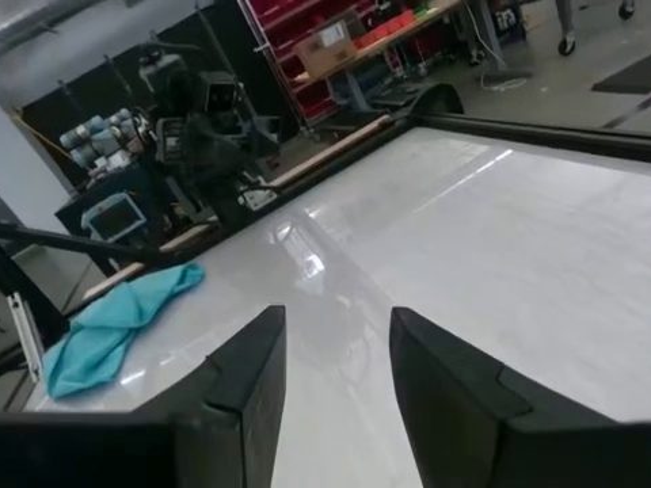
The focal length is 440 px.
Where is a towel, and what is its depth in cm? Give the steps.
Position in the image: (83, 361)
Edges: (51, 397), (163, 271)
Size in the image = sqrt((163 - 51)^2 + (397 - 271)^2) = 169 px
True size: about 22.4 cm
Depth = focal length * true size / size in the image = 440 * 22.4 / 169 = 58.3 cm
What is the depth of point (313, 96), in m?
3.606
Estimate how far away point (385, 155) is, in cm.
71.9
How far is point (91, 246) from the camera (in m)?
0.742
